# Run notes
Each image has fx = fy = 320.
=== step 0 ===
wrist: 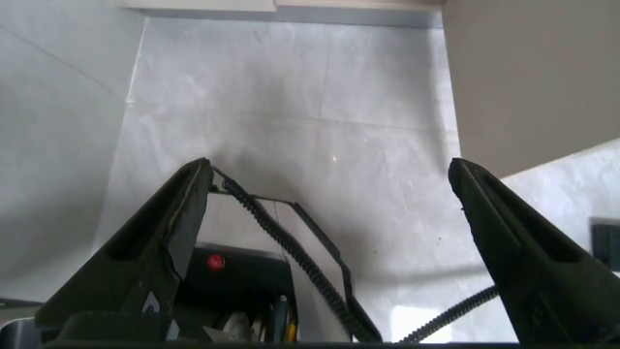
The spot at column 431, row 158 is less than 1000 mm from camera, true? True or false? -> True
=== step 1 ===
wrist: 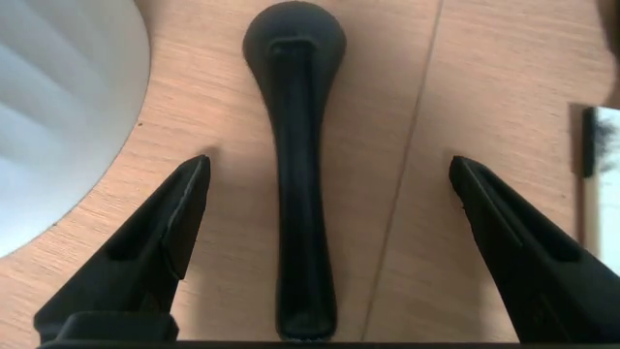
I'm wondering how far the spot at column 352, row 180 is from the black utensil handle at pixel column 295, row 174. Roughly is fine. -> Approximately 26 mm
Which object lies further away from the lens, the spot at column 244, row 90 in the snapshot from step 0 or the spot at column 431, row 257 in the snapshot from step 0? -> The spot at column 244, row 90 in the snapshot from step 0
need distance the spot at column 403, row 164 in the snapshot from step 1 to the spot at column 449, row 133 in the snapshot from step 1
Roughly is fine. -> Approximately 25 mm
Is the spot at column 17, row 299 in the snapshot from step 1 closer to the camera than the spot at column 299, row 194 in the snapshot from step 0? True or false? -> True
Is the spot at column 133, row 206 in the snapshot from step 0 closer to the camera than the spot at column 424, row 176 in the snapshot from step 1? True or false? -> False
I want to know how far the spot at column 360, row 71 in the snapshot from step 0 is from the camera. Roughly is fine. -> Approximately 822 mm
